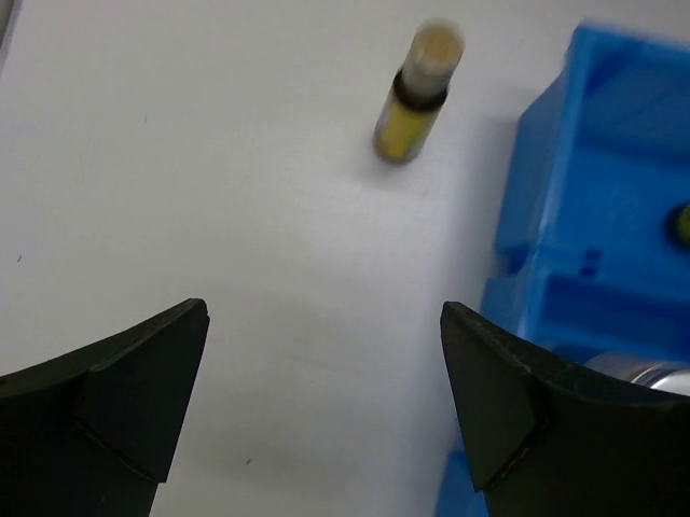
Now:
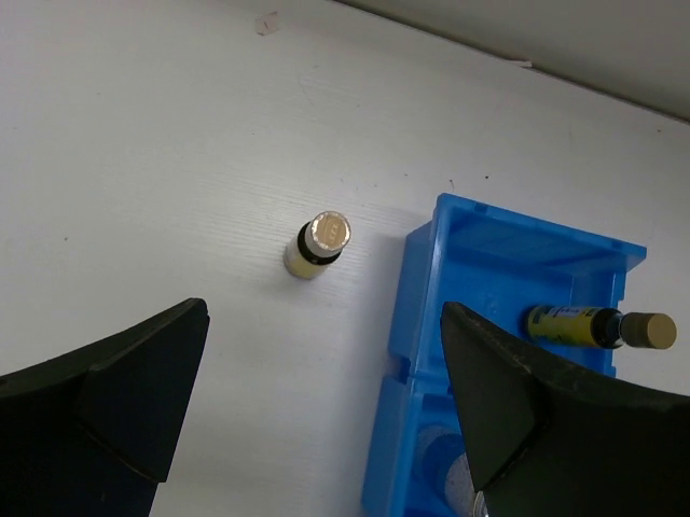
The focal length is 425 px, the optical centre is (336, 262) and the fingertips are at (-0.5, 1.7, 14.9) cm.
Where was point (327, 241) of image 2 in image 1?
[434, 60]
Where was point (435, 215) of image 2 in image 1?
[566, 65]
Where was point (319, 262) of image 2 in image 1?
[421, 107]
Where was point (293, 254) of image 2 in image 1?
[387, 114]
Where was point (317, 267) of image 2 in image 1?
[416, 125]
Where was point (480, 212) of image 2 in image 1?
[631, 51]
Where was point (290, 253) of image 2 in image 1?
[382, 120]
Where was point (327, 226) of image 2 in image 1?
[433, 39]
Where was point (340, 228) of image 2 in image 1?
[450, 45]
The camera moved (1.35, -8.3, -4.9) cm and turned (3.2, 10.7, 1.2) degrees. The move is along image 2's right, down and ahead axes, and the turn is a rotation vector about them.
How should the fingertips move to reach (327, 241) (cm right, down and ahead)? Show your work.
In image 1: (434, 60)
Lens distortion: small
Without the rotation = (434, 60) rotated by (-3.2, -10.7, -1.2) degrees = (348, 92)
Parallax in y = 92 - 241 = -149 px
Pixels from centre = 92 - 262 = -170 px
Depth = (focal length * move down - pixels from centre * move ahead) / parallax = (425 * (-8.3) - (-170) * (-4.9)) / (-149) = (-3527.5 - 833) / (-149) = -4360.5 / (-149) = 29.3 cm
Right of the camera = (x - centre x) * depth / focal length = (327 - 336) * 29.3 / 425 = -0.6 cm
Down from the camera = (y - centre y) * depth / focal length = (241 - 262) * 29.3 / 425 = -1.4 cm
Offset = (right, down, depth) - fingertips = (-0.6, -1.4, 29.3) - (-0.5, 1.7, 14.9) = (-0.1, -3.1, 14.4) cm
Would the fingertips close on that exact spot? no
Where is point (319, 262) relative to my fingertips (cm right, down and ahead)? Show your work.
In image 1: (421, 107)
Lens distortion: small
Without the rotation = (421, 107) rotated by (-3.2, -10.7, -1.2) degrees = (337, 135)
Parallax in y = 135 - 262 = -127 px
Pixels from centre = 135 - 262 = -127 px
Depth = (focal length * move down - pixels from centre * move ahead) / parallax = (425 * (-8.3) - (-127) * (-4.9)) / (-127) = (-3527.5 - 622.3) / (-127) = -4149.8 / (-127) = 32.7 cm
Right of the camera = (x - centre x) * depth / focal length = (319 - 336) * 32.7 / 425 = -1.3 cm
Down from the camera = (y - centre y) * depth / focal length = (262 - 262) * 32.7 / 425 = 0.0 cm
Offset = (right, down, depth) - fingertips = (-1.3, 0.0, 32.7) - (-0.5, 1.7, 14.9) = (-0.8, -1.7, 17.8) cm
Would the fingertips close on that exact spot? no
